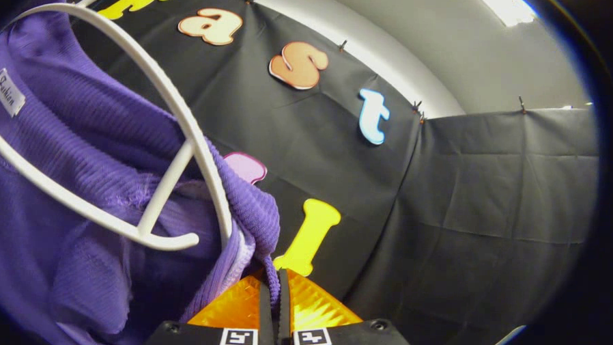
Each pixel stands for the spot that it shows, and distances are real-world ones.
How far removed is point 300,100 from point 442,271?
870 millimetres

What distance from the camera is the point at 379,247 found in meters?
0.842

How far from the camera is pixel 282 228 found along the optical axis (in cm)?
64.3

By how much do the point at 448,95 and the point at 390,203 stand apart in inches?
77.64

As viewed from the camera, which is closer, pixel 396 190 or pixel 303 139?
pixel 303 139

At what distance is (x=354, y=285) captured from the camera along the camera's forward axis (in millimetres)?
797

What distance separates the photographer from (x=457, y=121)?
0.962m

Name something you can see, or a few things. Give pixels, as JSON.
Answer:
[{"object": "white hanger", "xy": [190, 122]}]

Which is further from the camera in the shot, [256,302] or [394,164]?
[394,164]

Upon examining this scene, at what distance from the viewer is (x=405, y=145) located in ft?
3.300

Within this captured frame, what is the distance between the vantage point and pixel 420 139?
1077 mm

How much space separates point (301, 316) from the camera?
0.271 ft

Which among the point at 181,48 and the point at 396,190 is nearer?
the point at 181,48

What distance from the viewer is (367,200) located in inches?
32.94

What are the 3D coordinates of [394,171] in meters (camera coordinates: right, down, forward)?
(0.402, -0.006, 0.942)

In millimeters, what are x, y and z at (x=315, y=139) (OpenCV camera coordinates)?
(30, -124, 730)

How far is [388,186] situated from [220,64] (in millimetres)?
840

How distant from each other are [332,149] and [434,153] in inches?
23.09
